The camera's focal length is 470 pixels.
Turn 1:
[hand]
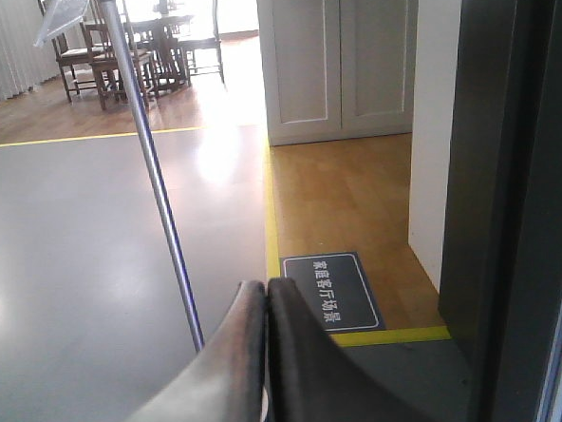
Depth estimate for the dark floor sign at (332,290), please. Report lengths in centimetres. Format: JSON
{"answer_cm": 165}

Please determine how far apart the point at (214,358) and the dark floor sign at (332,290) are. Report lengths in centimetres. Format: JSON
{"answer_cm": 160}

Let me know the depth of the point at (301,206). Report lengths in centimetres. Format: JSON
{"answer_cm": 222}

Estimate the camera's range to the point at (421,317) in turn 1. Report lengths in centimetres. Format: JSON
{"answer_cm": 149}

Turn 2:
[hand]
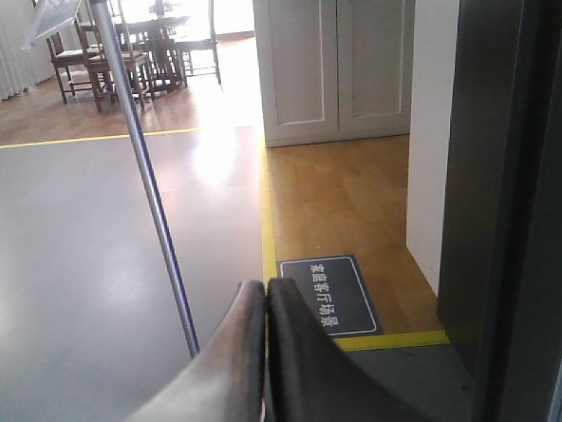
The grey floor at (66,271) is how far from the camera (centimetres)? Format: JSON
{"answer_cm": 191}

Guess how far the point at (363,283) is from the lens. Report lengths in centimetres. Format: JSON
{"answer_cm": 166}

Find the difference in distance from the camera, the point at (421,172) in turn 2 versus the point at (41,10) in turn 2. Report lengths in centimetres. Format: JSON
{"answer_cm": 95}

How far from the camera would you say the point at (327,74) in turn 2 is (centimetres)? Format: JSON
{"answer_cm": 279}

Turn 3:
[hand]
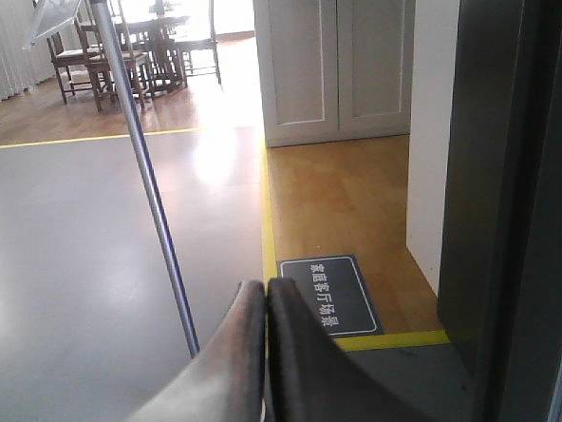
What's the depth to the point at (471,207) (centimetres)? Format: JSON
{"answer_cm": 111}

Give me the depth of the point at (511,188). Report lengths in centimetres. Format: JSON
{"answer_cm": 35}

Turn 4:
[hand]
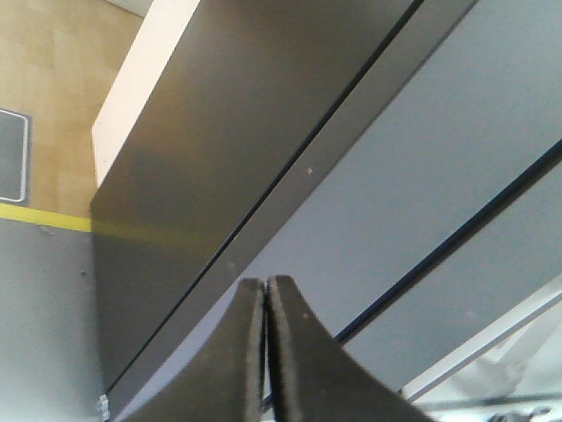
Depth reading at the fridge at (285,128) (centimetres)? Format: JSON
{"answer_cm": 76}

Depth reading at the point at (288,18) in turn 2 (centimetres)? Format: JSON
{"answer_cm": 264}

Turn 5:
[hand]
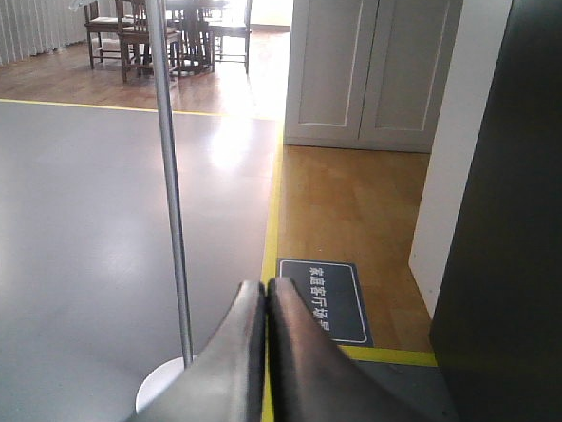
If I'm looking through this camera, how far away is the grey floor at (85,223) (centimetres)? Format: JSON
{"answer_cm": 200}

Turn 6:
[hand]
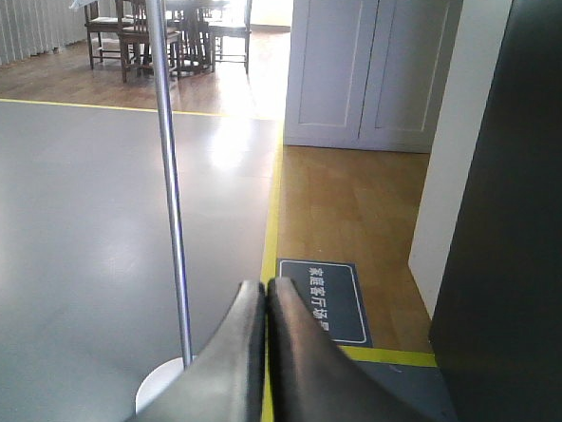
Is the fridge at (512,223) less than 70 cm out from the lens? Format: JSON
{"answer": false}

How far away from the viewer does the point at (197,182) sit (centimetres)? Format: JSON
{"answer_cm": 243}

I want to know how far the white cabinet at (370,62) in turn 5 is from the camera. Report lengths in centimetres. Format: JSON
{"answer_cm": 273}

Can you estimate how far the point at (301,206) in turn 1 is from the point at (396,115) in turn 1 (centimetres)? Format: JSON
{"answer_cm": 112}

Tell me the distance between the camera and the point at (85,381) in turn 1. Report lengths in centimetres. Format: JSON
{"answer_cm": 139}

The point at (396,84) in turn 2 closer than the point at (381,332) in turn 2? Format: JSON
{"answer": false}

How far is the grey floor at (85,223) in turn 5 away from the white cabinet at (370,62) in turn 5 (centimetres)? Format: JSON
{"answer_cm": 180}

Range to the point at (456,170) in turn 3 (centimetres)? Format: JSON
{"answer_cm": 119}

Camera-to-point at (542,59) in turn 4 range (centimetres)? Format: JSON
{"answer_cm": 62}

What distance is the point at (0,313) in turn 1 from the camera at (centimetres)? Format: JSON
{"answer_cm": 171}

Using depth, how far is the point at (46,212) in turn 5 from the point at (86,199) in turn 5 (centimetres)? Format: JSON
{"answer_cm": 19}

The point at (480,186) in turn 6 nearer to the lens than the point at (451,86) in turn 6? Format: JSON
{"answer": true}

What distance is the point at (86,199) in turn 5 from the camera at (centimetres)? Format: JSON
{"answer_cm": 220}

